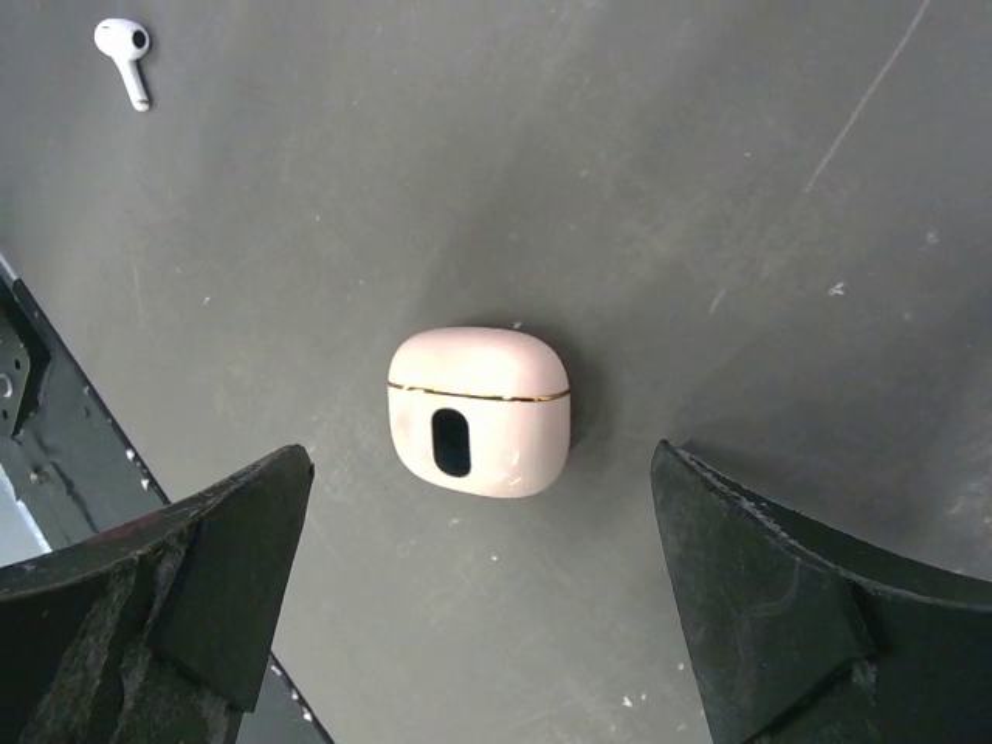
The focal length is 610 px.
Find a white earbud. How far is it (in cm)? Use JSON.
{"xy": [121, 39], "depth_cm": 22.8}
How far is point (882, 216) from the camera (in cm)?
12.1
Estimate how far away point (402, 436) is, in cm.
16.9
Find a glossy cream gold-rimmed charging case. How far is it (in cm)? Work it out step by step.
Location: (481, 402)
Opposite edges: (478, 327), (478, 493)
Span in pixels = 493 - 327 = 166 px
Real span ≈ 4.3 cm
Distance from the camera = focal length × real span / span in pixels = 610 × 4.3 / 166 = 15.8 cm
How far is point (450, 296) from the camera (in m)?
0.180
